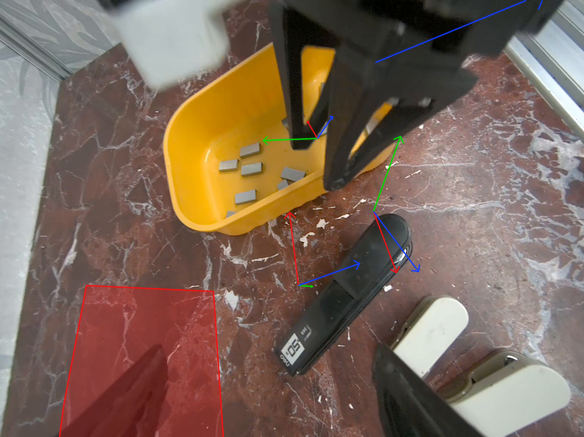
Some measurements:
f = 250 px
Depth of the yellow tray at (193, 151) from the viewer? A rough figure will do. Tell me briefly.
Around 31 cm.
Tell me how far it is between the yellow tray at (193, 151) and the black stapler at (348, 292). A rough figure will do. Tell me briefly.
Close to 24 cm.
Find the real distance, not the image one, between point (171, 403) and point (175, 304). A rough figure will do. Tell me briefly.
Somewhere around 9 cm.
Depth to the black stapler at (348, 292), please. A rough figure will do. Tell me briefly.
It's 19 cm away.
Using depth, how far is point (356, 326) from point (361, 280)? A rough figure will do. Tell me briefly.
That's roughly 7 cm.
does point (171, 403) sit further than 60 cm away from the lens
no
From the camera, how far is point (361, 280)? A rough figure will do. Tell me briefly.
Close to 18 cm.
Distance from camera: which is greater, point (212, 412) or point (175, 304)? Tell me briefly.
Point (175, 304) is further.
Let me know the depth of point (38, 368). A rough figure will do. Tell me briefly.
The depth is 31 cm.
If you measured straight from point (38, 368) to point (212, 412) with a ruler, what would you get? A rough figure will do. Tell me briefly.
Somewhere around 28 cm.
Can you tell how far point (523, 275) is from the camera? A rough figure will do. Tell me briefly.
Estimated at 21 cm.
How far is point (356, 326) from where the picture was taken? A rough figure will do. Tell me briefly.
Looks like 23 cm.
